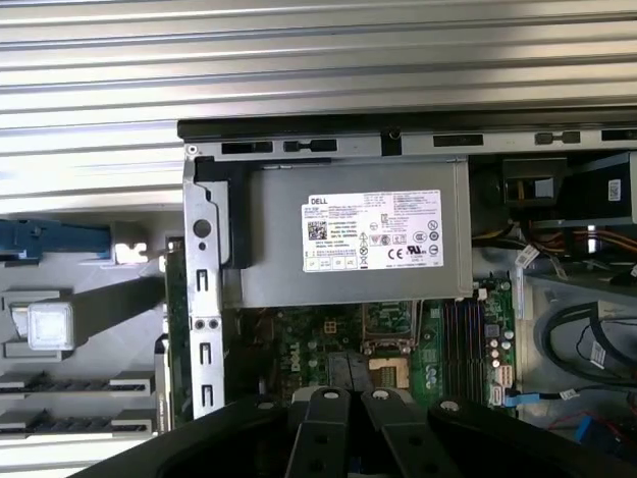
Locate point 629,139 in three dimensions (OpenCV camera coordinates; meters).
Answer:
(0.168, -0.054, 0.214)

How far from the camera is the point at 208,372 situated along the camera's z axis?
0.680 ft

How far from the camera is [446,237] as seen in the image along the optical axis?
224 mm

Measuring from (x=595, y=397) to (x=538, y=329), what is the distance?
0.284 feet

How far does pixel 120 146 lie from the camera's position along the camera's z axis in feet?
1.244

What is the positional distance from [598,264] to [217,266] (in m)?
0.337

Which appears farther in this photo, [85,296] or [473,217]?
[473,217]

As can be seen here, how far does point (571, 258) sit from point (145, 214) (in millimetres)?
386

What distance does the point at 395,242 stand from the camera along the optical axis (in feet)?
0.733

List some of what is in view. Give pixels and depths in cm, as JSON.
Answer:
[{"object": "ram", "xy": [463, 351], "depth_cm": 36.3}]

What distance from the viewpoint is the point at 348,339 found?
365 mm

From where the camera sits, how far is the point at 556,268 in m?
0.330

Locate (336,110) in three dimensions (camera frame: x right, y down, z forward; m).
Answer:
(0.017, -0.121, 0.380)

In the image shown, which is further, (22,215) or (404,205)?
(22,215)

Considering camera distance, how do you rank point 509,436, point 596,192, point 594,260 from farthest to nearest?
point 594,260
point 596,192
point 509,436

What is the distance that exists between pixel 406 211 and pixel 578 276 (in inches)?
7.95

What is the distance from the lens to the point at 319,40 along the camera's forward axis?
38.0cm

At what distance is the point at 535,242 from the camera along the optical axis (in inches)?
13.17
